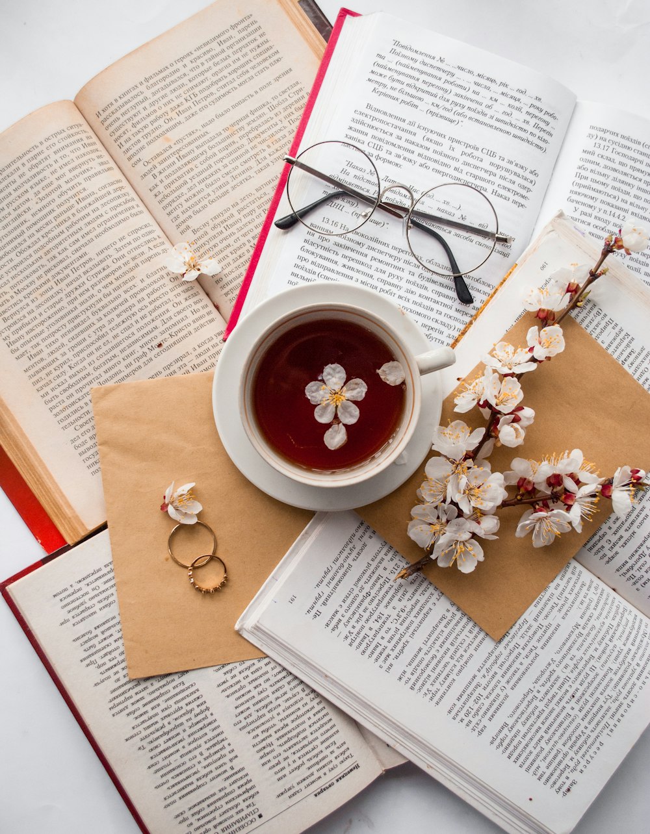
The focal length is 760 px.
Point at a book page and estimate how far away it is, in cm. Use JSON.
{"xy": [422, 151], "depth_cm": 45.6}
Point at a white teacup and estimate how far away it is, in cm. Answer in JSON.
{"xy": [397, 355], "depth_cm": 40.4}
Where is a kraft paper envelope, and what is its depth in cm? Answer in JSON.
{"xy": [143, 530], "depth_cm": 44.8}
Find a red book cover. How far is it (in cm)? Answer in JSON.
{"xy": [286, 169], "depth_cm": 45.4}
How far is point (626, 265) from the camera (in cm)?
45.4
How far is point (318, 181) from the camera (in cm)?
45.4
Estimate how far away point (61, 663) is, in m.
0.45
